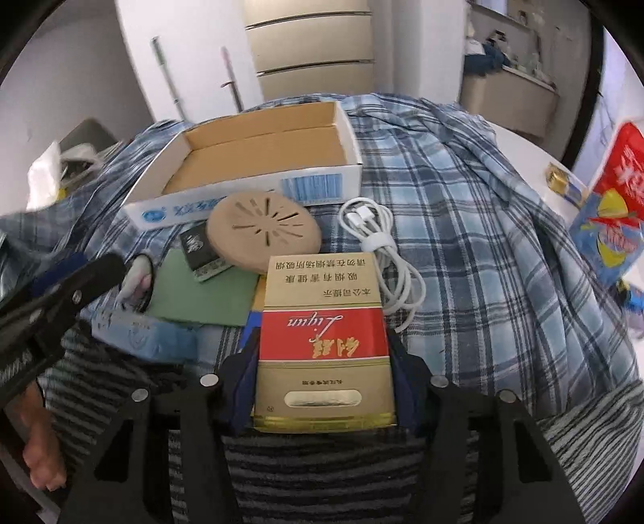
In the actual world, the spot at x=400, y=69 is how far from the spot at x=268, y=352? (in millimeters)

1635

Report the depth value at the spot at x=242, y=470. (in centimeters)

8.4

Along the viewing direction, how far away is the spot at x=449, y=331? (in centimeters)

13.9

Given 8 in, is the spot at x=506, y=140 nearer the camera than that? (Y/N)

N

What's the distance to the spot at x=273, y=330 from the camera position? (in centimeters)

10.3

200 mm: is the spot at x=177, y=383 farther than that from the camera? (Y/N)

N

